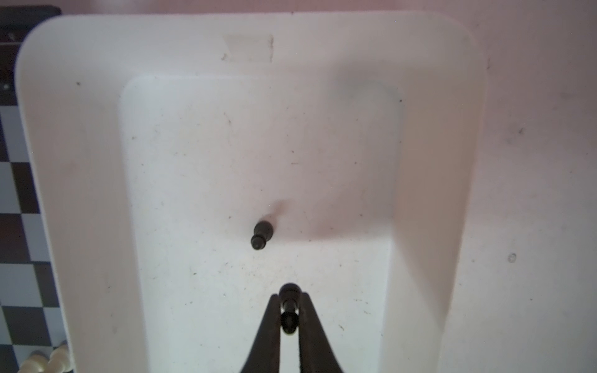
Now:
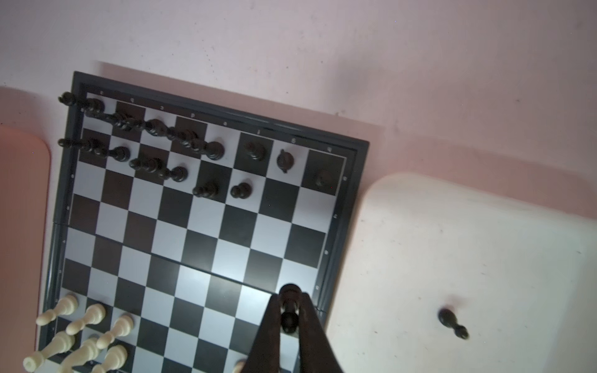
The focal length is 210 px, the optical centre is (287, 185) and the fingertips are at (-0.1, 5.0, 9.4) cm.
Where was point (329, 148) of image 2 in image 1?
[11, 35]
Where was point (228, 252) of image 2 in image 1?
out of view
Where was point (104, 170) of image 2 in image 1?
out of view
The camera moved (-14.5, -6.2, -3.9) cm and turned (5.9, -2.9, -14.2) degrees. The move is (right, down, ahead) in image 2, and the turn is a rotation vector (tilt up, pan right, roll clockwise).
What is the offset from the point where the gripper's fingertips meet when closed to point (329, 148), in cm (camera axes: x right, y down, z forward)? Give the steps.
Same point in image 1: (11, 35)
Lens distortion: small
Corrected for the turn = (11, 35) rotated by (-5.9, 2.9, 14.2) degrees = (93, 20)
Parallax in x = 93 - 329 = -236 px
Pixels from centre = 93 - 287 = -194 px
Depth = (focal length * move right - pixels from centre * move ahead) / parallax = (210 * (-14.5) - (-194) * (-3.9)) / (-236) = (-3045 - 756.6) / (-236) = -3801.6 / (-236) = 16.1 cm
Right of the camera ~ 3.2 cm
Down from the camera ~ -2.6 cm
From the fingertips = (right, down, depth) - fingertips = (3.2, -2.6, 16.1) - (-0.1, 5.0, 9.4) = (3.3, -7.6, 6.7) cm
Would closing now pinch that exact spot? no
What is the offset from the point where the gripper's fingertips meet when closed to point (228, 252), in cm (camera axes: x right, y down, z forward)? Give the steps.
Same point in image 1: out of view, so can't triangulate
Depth ~ 16.9 cm
Right of the camera ~ -4.8 cm
Down from the camera ~ 5.1 cm
From the fingertips = (right, down, depth) - fingertips = (-4.8, 5.1, 16.9) - (-0.1, 5.0, 9.4) = (-4.7, 0.1, 7.5) cm
Would closing now pinch that exact spot? no
